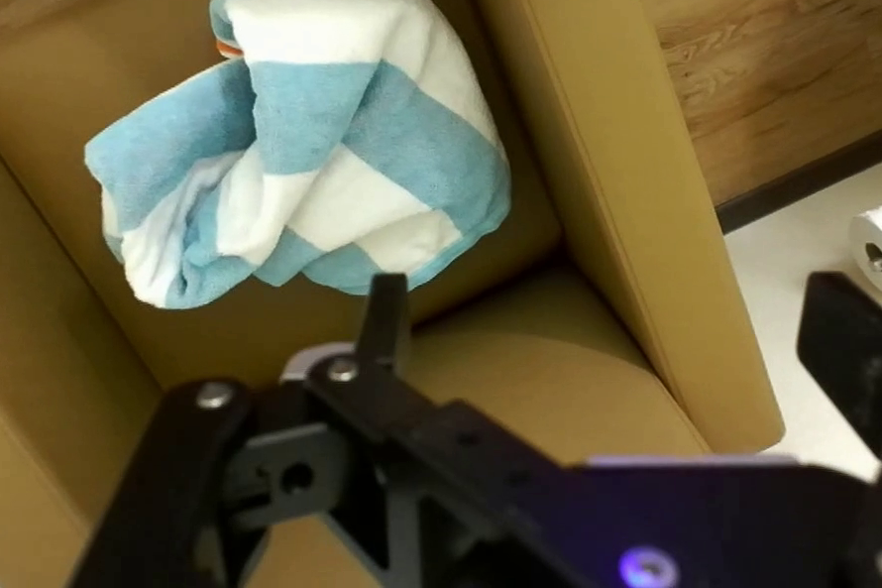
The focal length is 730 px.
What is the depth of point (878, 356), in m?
0.130
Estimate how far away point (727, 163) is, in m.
1.426
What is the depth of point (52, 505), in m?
0.663
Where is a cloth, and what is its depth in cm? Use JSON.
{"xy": [332, 133], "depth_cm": 66.0}
